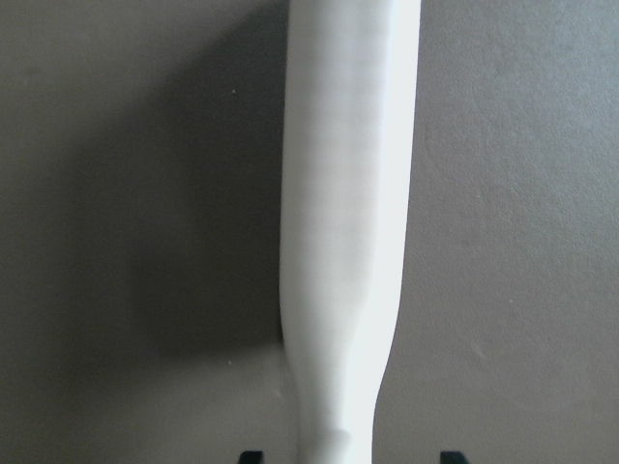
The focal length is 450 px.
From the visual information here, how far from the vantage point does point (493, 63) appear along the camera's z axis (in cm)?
19.3

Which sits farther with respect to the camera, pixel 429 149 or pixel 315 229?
pixel 429 149

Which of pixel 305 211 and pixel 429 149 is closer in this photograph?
pixel 305 211

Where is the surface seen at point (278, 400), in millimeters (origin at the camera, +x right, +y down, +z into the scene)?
(-15, 76, 201)

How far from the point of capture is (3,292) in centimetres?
19.3

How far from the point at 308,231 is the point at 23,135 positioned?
5.64 inches

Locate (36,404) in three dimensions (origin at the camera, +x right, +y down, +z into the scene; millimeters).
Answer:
(-122, 77, 197)

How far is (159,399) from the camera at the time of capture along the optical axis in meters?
0.20

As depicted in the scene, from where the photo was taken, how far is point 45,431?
0.20 meters

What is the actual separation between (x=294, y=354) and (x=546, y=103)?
0.515 ft

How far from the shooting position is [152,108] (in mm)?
190

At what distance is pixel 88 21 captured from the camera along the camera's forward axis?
18.6 centimetres

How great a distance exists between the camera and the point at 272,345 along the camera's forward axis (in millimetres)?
199

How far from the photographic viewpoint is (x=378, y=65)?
124 mm

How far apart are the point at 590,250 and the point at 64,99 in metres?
0.24

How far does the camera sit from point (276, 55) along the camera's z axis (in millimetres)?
190

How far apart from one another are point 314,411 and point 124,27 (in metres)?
0.17

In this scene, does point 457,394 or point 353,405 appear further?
point 457,394

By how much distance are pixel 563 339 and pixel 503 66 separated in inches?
4.93

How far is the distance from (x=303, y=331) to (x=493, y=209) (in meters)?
0.12

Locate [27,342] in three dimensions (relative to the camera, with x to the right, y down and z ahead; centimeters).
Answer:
(-12.4, 4.9, 19.5)
